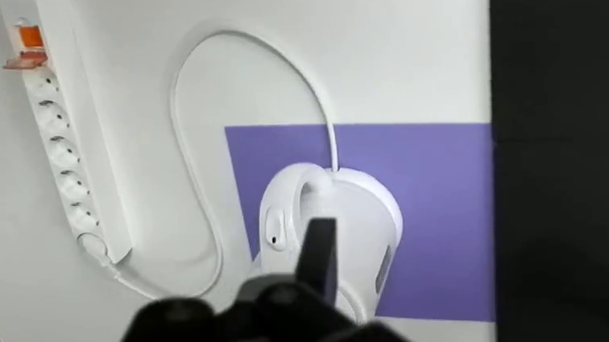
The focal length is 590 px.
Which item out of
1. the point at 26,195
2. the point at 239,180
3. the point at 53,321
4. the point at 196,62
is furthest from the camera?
the point at 53,321

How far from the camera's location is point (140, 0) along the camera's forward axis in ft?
2.095

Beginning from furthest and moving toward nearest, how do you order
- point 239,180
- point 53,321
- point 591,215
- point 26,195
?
point 53,321 → point 26,195 → point 239,180 → point 591,215

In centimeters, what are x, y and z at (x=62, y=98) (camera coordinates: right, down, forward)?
(-25.6, -7.8, 67.6)

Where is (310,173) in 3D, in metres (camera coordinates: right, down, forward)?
(0.007, 0.002, 0.589)

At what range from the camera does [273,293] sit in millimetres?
117

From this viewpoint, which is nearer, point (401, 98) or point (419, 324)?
point (401, 98)

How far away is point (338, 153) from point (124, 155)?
0.261m

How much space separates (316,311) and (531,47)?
501 mm

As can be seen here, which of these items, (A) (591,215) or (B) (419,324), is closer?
(A) (591,215)

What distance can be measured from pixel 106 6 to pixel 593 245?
577mm

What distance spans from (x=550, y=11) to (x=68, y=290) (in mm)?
713

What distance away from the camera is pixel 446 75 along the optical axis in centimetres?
57.7

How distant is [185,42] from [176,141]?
0.392 feet

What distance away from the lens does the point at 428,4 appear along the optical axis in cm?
55.3

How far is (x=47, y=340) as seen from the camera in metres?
0.919

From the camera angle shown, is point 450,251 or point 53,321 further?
point 53,321

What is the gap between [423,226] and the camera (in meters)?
0.661

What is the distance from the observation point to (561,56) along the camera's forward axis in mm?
536

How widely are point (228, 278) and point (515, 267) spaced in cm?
35.9

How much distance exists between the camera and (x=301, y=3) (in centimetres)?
59.0

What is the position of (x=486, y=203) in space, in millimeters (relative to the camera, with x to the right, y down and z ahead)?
(199, 36, 625)

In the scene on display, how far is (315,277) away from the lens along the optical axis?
0.419 feet
